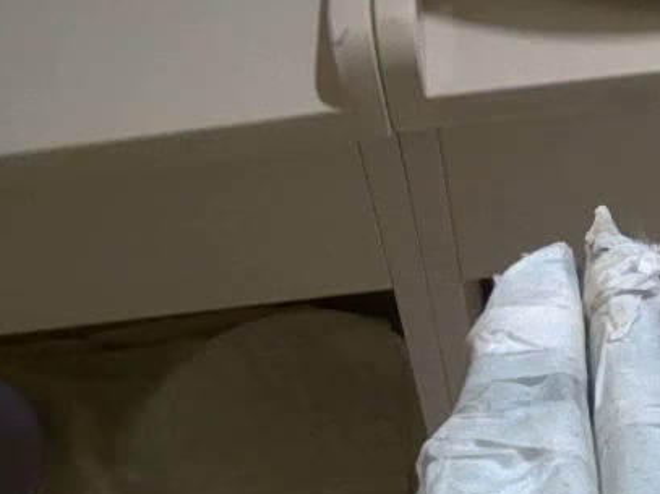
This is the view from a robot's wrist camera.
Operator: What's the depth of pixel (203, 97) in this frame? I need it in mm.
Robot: 393 mm
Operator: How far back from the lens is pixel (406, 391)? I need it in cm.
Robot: 78.2 cm
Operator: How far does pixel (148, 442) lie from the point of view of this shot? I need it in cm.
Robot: 81.4 cm
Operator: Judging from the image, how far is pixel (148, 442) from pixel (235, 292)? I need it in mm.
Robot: 402 mm
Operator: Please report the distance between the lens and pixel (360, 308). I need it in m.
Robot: 0.865 m
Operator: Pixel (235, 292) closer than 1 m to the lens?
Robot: yes
